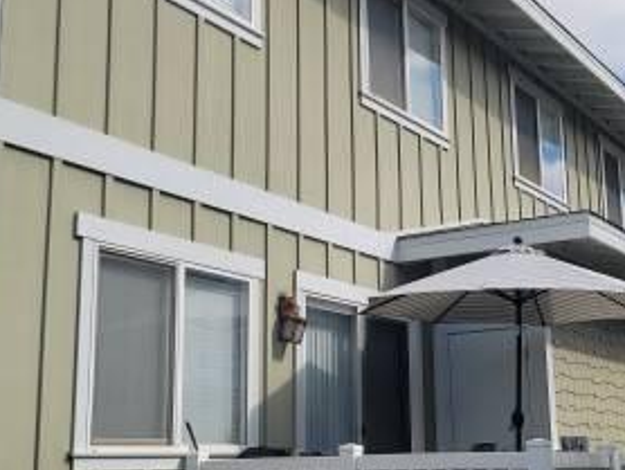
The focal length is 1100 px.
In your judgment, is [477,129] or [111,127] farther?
[477,129]

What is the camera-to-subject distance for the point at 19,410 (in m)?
5.73

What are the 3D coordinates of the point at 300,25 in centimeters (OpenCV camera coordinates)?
(-9, -162, 854)

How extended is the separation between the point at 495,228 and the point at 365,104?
151 centimetres

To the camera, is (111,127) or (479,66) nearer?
(111,127)

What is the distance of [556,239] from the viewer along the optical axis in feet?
29.1

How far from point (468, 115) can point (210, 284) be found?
15.2 ft

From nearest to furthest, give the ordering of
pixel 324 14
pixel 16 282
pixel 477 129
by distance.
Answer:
1. pixel 16 282
2. pixel 324 14
3. pixel 477 129

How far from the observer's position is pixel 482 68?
452 inches

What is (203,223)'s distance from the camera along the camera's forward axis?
23.5 feet

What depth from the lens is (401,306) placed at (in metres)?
8.12

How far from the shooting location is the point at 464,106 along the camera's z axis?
10.9 meters

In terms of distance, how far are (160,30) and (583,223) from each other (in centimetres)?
383

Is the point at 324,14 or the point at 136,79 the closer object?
the point at 136,79

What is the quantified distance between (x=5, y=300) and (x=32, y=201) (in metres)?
0.57

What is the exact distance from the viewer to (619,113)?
1455 cm

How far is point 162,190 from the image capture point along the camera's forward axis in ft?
22.6

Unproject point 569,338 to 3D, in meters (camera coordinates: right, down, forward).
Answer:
(2.19, 0.88, 9.33)

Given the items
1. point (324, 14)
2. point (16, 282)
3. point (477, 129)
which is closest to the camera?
point (16, 282)

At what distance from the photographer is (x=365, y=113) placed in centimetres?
920

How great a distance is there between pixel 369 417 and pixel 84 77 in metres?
3.63

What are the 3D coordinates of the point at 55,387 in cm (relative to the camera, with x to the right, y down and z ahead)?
(-136, 81, 596)

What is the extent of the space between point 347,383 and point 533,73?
18.9 feet
